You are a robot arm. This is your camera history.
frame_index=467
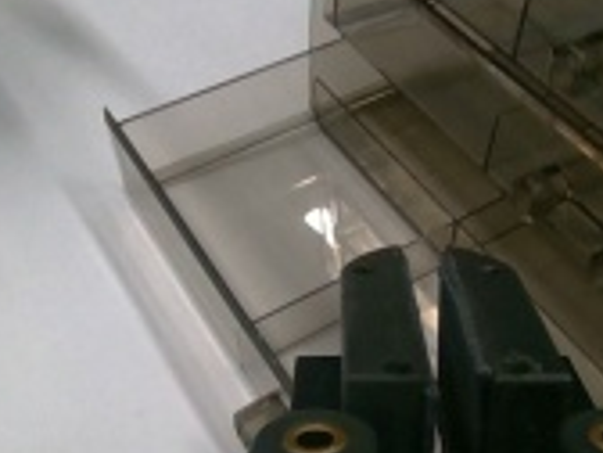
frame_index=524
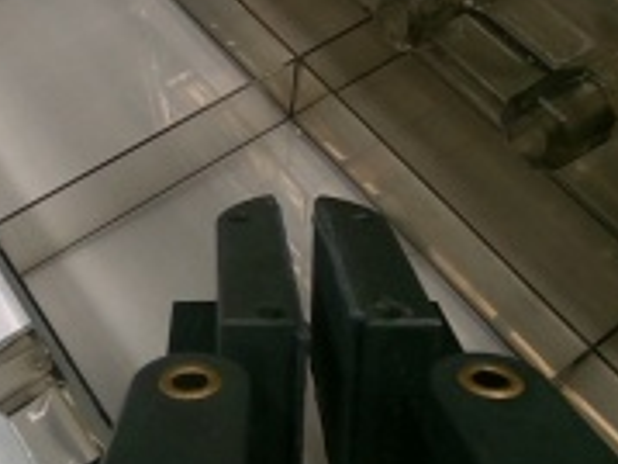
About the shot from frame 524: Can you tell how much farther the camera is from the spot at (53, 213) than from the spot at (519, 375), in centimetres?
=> about 7.0 cm
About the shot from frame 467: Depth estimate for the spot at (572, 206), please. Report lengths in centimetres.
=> about 16.4 cm
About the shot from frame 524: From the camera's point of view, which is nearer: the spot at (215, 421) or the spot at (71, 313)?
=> the spot at (215, 421)
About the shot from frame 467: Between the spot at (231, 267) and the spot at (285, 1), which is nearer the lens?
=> the spot at (231, 267)
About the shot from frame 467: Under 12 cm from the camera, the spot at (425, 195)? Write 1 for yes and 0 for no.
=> 0
